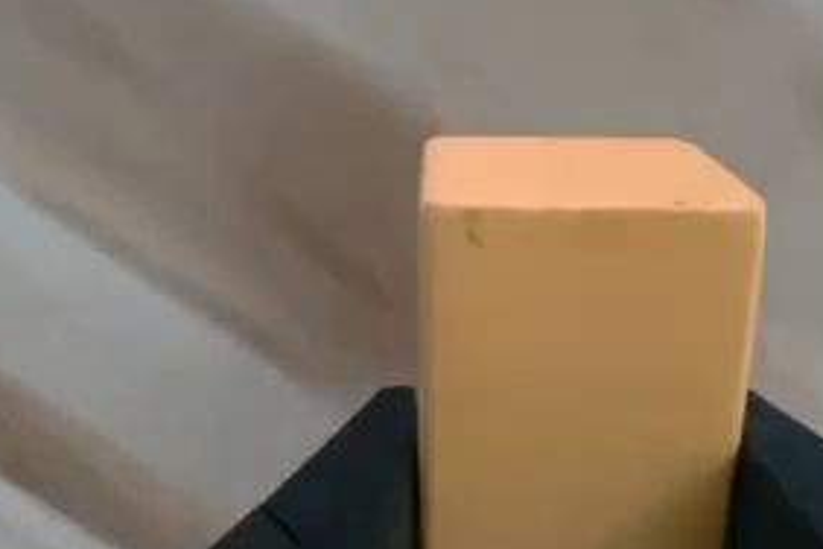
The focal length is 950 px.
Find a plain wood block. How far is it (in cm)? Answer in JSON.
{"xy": [593, 235], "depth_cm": 8.1}
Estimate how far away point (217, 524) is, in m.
0.15
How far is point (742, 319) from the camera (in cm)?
8.3
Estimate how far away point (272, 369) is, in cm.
14.7
